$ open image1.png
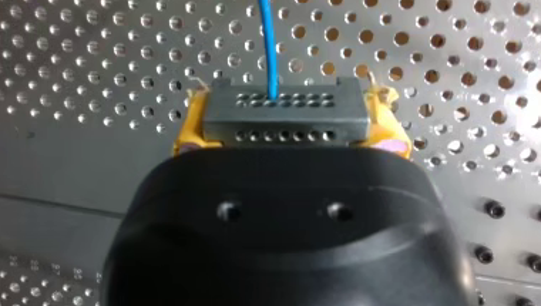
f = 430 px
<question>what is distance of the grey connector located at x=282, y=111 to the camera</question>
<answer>0.124 meters from the camera.</answer>
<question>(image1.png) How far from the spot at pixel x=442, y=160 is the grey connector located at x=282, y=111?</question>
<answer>About 0.169 meters.</answer>
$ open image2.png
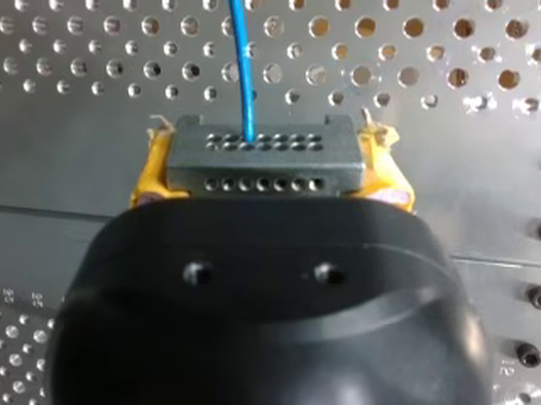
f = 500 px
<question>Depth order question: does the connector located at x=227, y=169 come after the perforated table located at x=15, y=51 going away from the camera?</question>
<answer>no</answer>
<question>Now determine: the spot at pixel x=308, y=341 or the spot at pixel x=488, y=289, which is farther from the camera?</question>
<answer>The spot at pixel x=488, y=289 sits farther back.</answer>
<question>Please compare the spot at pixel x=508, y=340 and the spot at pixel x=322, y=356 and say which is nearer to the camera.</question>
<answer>The spot at pixel x=322, y=356, it seems.</answer>
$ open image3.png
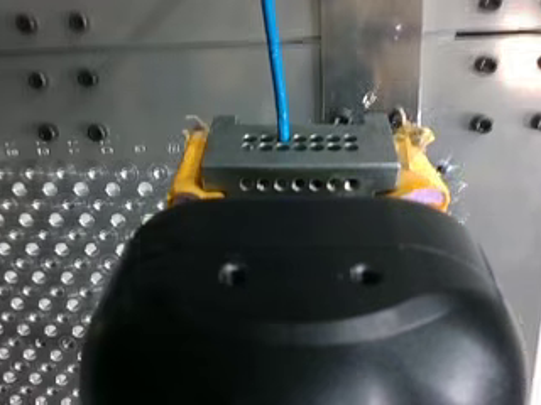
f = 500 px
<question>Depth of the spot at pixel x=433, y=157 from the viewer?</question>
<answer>Maybe 0.276 meters.</answer>
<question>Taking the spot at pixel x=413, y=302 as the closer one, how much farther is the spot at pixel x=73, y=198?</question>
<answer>0.242 meters.</answer>
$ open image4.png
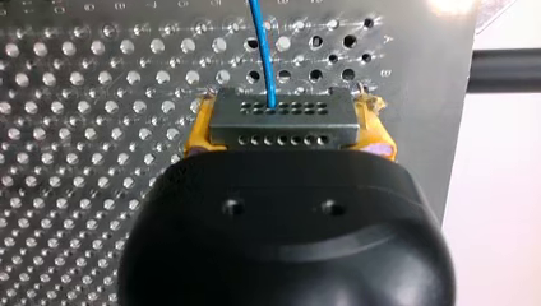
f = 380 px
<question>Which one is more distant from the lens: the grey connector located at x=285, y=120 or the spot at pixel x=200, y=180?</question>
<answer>The grey connector located at x=285, y=120 is the more distant one.</answer>
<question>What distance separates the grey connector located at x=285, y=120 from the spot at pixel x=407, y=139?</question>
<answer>Just about 0.161 meters.</answer>
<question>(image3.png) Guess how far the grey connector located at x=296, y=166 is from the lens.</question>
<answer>0.122 meters.</answer>
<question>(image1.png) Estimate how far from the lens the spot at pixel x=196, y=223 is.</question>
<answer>Estimated at 0.076 meters.</answer>
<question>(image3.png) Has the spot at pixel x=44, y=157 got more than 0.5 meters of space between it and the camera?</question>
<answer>no</answer>
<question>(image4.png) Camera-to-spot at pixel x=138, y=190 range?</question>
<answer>I'd estimate 0.296 meters.</answer>
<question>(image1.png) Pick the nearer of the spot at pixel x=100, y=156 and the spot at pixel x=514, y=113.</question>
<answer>The spot at pixel x=514, y=113 is closer to the camera.</answer>
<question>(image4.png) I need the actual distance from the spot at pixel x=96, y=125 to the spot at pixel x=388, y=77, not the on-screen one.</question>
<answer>Approximately 0.204 meters.</answer>
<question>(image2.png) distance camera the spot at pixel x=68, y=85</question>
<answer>About 0.259 meters from the camera.</answer>
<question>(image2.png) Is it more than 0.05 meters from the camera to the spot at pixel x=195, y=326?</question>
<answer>yes</answer>
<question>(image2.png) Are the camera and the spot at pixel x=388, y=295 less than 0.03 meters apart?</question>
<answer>no</answer>
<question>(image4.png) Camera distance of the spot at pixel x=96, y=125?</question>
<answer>Depth: 0.275 meters.</answer>
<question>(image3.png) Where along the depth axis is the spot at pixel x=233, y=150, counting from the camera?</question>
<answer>0.127 meters or so.</answer>
